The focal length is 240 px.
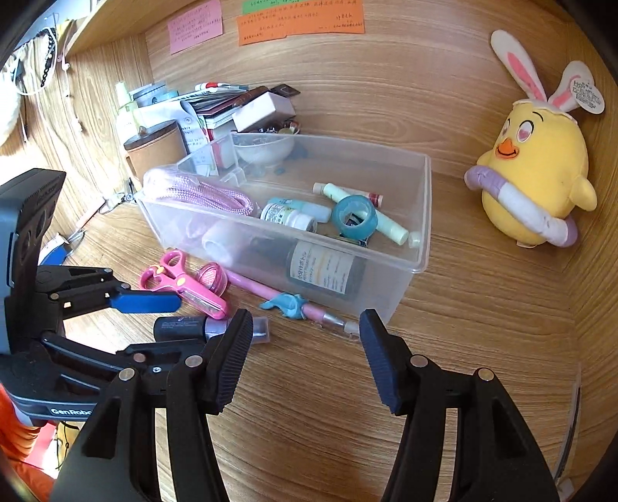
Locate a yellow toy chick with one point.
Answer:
(537,174)

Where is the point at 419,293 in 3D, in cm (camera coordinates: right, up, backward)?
(9.6, -3.1, -18.2)

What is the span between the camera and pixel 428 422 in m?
0.047

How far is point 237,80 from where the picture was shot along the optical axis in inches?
12.85

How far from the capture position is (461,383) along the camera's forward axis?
6.3 cm

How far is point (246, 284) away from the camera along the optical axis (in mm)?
195

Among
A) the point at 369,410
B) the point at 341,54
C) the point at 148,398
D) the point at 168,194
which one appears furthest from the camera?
the point at 341,54

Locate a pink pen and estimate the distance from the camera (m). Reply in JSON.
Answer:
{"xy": [270, 295], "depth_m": 0.185}

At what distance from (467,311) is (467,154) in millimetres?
254

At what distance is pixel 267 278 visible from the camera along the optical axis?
7.50 inches

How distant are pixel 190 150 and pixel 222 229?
10.40 inches

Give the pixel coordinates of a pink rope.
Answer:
(209, 193)

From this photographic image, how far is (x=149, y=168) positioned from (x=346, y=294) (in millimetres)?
310

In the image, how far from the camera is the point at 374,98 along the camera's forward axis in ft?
0.925

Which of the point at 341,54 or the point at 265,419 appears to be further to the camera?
the point at 341,54

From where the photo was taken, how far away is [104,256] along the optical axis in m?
0.252

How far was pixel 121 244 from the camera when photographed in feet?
0.868

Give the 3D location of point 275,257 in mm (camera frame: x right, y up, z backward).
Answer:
(-20, -1, -163)

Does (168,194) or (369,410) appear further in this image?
(168,194)

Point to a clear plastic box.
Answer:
[421, 216]

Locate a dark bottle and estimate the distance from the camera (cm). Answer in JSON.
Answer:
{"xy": [321, 270], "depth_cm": 15.0}

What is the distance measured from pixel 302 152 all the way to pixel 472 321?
251mm
